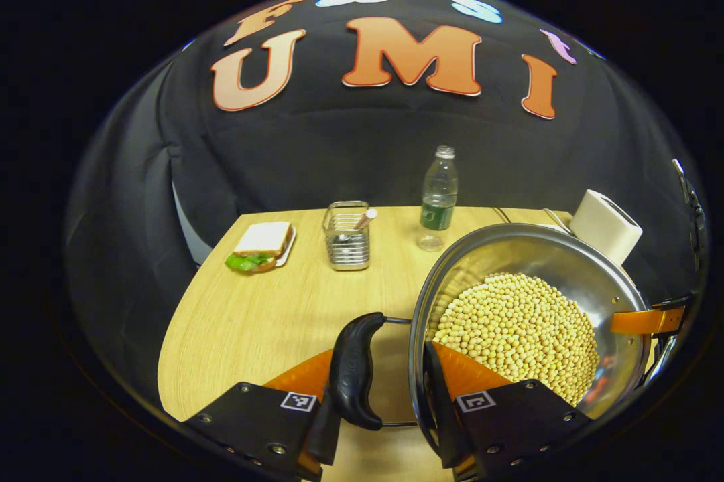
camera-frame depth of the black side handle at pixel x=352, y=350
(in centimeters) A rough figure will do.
approximately 10cm

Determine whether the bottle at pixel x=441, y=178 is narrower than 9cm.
yes

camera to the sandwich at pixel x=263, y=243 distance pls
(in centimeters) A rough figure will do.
approximately 38cm

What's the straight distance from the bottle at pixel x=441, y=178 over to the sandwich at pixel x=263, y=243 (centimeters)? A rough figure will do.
approximately 37cm

